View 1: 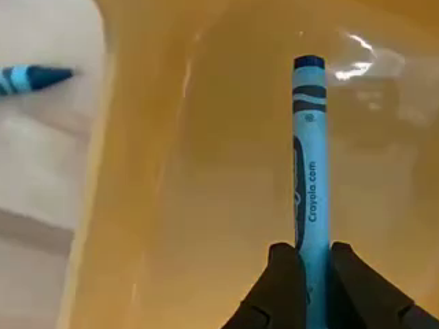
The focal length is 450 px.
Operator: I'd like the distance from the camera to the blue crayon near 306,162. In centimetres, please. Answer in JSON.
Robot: {"value_cm": 9.7}
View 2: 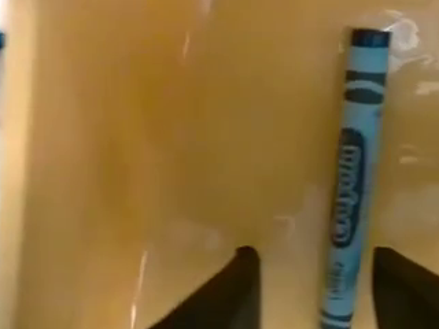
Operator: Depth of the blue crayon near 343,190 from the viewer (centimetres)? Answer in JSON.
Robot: {"value_cm": 9.8}
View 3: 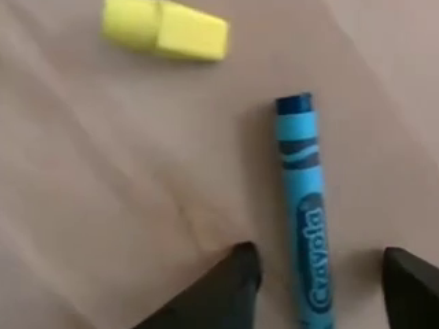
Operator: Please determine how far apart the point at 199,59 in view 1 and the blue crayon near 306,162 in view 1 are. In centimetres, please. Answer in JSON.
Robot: {"value_cm": 6.9}
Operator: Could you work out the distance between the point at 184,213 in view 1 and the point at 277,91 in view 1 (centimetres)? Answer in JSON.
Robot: {"value_cm": 5.7}
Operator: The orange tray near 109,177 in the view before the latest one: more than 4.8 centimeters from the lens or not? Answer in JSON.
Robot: {"value": true}
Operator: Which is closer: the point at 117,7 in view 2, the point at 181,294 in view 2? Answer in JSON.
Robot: {"value": "point at 117,7 in view 2"}
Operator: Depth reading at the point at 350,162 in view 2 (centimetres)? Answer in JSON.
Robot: {"value_cm": 9.5}
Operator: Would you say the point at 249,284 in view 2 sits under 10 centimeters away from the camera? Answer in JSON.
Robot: {"value": true}
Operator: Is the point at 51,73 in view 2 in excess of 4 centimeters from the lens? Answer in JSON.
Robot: {"value": true}
